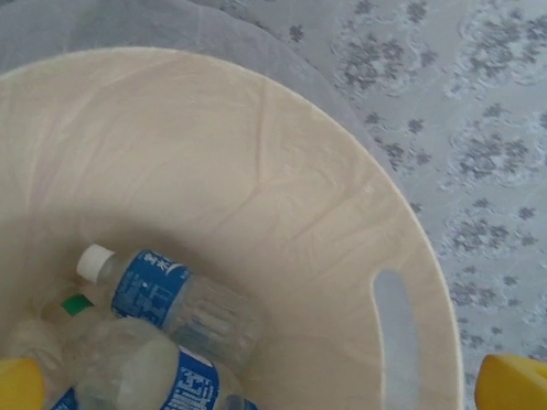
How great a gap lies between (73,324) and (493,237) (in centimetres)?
37.7

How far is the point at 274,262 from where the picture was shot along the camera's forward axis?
344 mm

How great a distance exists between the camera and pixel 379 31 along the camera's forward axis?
12.05 inches

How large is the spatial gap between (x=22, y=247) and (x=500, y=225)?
14.92 inches

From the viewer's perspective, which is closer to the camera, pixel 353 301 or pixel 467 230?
pixel 353 301

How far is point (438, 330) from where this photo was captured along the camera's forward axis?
232mm

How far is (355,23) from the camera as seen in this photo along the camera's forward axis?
1.014ft

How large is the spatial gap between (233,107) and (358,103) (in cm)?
12.8

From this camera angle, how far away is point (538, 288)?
1.328 feet

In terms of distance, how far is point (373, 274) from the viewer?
10.90 inches

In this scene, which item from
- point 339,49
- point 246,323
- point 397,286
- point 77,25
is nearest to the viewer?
point 77,25

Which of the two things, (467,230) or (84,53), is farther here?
(467,230)

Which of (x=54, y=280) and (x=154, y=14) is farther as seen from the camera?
(x=54, y=280)

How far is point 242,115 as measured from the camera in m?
0.269

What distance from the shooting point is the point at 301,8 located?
0.317 m

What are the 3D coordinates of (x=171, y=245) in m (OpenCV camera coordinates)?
(-0.092, 0.036, 0.387)

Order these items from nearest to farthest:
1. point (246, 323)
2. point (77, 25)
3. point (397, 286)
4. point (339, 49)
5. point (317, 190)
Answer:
point (77, 25) → point (397, 286) → point (317, 190) → point (339, 49) → point (246, 323)

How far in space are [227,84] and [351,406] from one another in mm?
210

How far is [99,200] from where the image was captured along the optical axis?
0.313 meters

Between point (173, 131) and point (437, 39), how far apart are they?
18.5 centimetres

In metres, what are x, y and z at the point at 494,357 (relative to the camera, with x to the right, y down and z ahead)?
(0.045, 0.031, 0.089)

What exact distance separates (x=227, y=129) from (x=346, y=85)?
11.7cm

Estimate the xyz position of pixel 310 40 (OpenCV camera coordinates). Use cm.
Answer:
(2.8, -12.4, 33.1)
